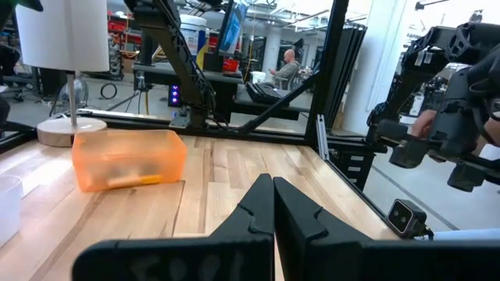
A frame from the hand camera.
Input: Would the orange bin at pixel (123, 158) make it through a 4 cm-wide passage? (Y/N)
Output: N
